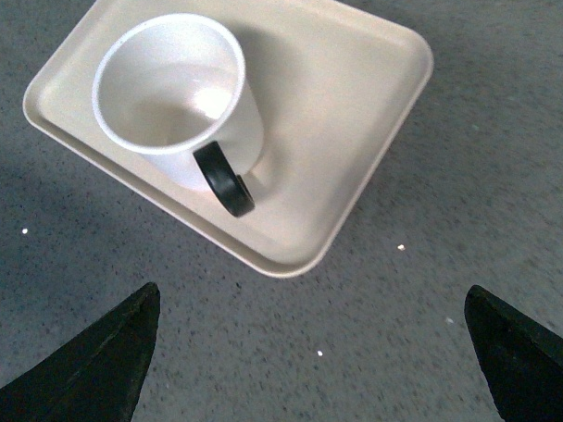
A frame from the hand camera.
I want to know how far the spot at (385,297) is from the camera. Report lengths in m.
0.254 m
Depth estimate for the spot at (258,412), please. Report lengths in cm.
24.3 cm
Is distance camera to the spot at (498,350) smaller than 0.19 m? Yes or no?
yes
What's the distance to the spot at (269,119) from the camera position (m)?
0.304 m
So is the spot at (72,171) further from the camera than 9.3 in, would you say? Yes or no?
yes
